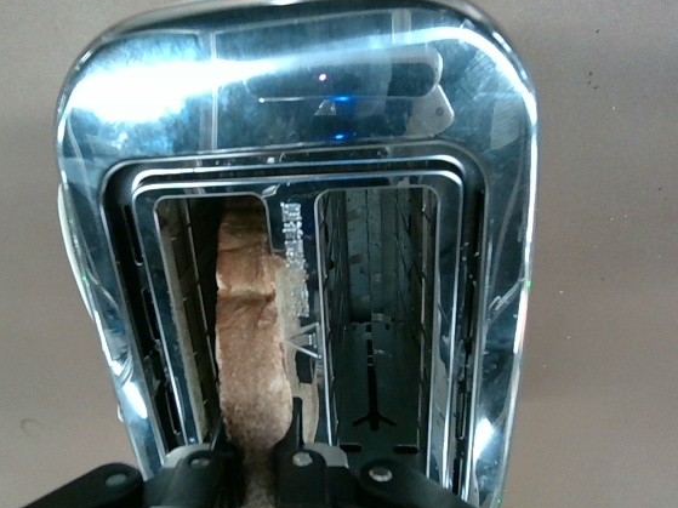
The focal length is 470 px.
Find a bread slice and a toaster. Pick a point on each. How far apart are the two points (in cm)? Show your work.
Bread slice: pixel (254, 340), depth ≈ 12.9 cm
Toaster: pixel (96, 194), depth ≈ 14.8 cm
Difference across the image ≈ 6.7 cm
Depth difference = 14.8 - 12.9 = 1.9 cm
Distance = √(difference across the image² + depth difference²) = √(6.7² + 1.9²) = 7.0 cm
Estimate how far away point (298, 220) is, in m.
0.143
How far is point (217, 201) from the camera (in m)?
0.170
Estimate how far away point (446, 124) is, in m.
0.128
